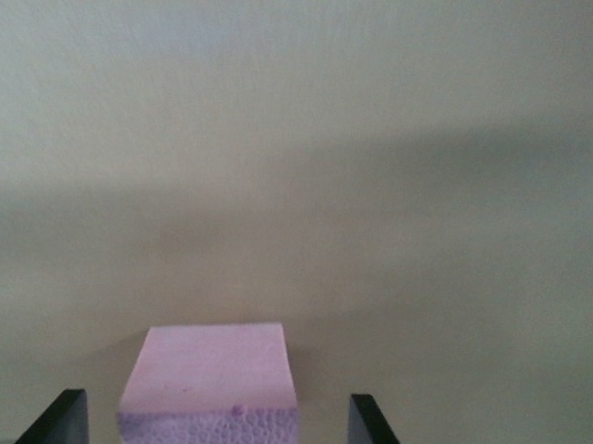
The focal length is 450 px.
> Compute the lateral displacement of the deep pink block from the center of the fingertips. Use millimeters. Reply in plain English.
To be in line with the deep pink block, the fingertips should slide 2 mm left.
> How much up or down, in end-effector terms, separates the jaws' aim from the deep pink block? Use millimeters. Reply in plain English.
Seen from the wrist camera, the deep pink block sits off the gripper axis vertically, at 11 mm up.
